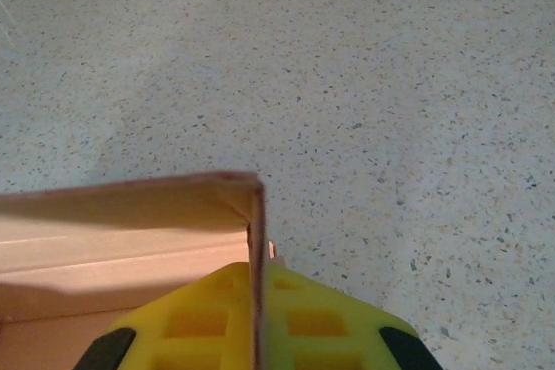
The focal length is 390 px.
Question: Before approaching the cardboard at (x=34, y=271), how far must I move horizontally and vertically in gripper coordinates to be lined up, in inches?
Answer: left 3.4 inches and down 1.7 inches

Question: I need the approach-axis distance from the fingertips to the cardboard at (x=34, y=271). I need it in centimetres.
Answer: around 4.7 centimetres

